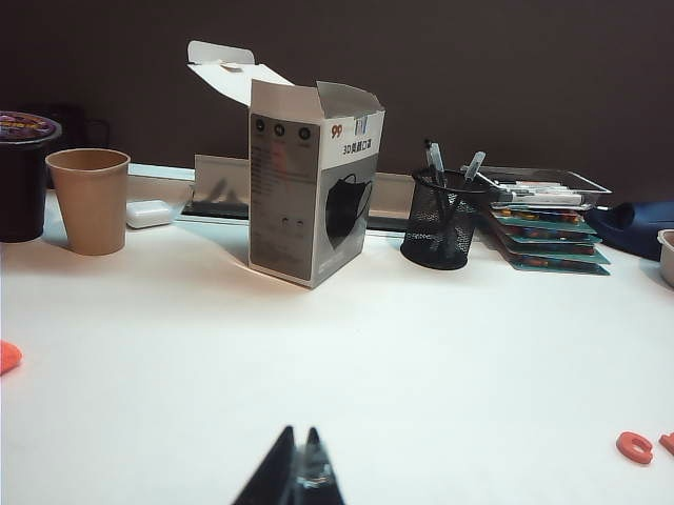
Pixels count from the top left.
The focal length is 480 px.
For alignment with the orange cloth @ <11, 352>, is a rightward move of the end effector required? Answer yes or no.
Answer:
no
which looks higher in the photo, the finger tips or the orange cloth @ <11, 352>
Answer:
In the photo, the orange cloth @ <11, 352> appears higher than the finger tips.
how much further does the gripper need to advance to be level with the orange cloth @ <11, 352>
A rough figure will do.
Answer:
191 mm along the approach axis.
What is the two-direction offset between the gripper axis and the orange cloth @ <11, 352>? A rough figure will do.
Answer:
You'd move 225 mm to the left and 142 mm down.
